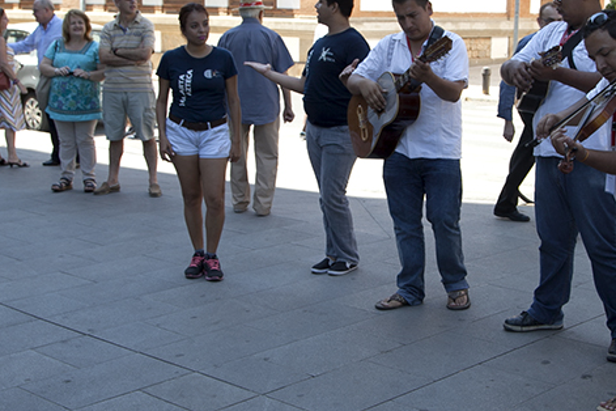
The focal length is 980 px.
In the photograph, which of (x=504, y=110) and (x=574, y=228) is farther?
(x=504, y=110)

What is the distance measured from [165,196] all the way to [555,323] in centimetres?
518

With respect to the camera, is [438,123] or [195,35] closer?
[438,123]

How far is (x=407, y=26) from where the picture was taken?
5730 mm

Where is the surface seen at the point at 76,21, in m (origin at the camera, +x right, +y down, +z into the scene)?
(-2.30, -1.83, 9.95)

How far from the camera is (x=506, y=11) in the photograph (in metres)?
25.6

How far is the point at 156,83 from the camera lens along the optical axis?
21039mm

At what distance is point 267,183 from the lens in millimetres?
8927

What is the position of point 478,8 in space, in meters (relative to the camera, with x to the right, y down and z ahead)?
(4.34, -5.03, 24.78)

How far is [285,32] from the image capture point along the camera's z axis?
72.5 ft

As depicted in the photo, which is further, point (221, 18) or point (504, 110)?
point (221, 18)

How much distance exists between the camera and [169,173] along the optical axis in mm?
11480

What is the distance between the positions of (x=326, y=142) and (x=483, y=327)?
1.84 meters

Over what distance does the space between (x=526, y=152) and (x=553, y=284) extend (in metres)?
3.00

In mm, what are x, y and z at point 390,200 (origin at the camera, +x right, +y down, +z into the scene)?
(514, -29, 6080)

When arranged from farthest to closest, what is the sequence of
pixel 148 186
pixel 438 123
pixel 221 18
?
1. pixel 221 18
2. pixel 148 186
3. pixel 438 123

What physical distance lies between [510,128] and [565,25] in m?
2.47

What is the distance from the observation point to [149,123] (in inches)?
387

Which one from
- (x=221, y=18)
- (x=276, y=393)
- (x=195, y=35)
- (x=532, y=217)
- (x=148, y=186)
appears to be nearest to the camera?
(x=276, y=393)

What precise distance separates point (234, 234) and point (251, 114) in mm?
1181

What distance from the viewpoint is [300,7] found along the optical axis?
21822 mm

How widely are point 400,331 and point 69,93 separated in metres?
5.48

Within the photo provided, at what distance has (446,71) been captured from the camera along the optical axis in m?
5.67
